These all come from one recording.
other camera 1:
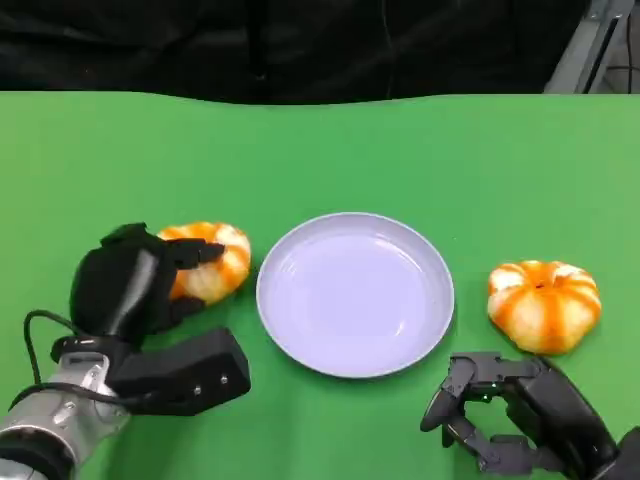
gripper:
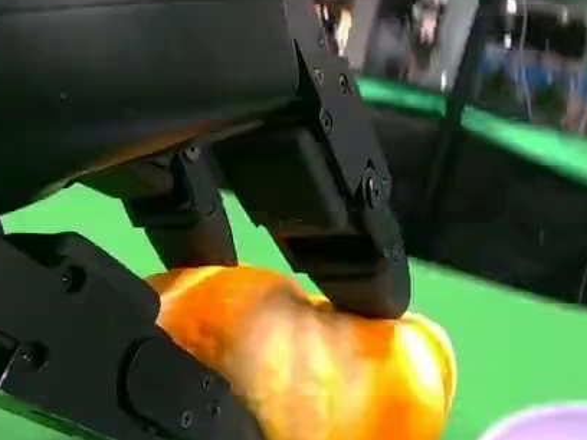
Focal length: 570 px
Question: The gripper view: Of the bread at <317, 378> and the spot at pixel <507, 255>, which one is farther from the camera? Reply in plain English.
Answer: Checking the spot at pixel <507, 255> against the bread at <317, 378>, the farther from the camera turns out to be the spot at pixel <507, 255>.

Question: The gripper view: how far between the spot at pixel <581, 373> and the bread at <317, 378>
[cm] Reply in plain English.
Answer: The Euclidean distance from the spot at pixel <581, 373> to the bread at <317, 378> measures 23.4 cm.

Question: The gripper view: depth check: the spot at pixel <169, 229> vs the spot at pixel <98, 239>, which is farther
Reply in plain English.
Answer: Comparing the spot at pixel <98, 239> and the spot at pixel <169, 229>, the more distant object is the spot at pixel <98, 239>.

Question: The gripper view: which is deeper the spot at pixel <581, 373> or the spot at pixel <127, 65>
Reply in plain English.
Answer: For the spot at pixel <581, 373> versus the spot at pixel <127, 65>, the deeper object is the spot at pixel <581, 373>.

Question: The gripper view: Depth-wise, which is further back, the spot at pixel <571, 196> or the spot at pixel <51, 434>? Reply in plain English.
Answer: Out of the spot at pixel <571, 196> and the spot at pixel <51, 434>, the one further from the camera is the spot at pixel <571, 196>.

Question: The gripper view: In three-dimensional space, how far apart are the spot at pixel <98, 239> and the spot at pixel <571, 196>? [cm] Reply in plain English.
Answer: The spot at pixel <98, 239> and the spot at pixel <571, 196> sit about 62.9 cm from each other.

